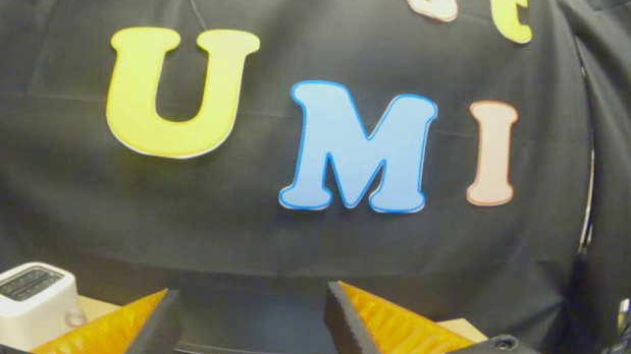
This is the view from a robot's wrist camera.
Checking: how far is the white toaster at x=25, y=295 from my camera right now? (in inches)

14.0

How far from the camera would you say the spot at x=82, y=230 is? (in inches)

24.4

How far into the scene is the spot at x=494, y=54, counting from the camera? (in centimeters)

80.2

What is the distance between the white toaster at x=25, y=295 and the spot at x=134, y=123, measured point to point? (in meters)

0.467

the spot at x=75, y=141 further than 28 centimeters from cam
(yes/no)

yes

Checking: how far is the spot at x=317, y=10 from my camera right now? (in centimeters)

67.4

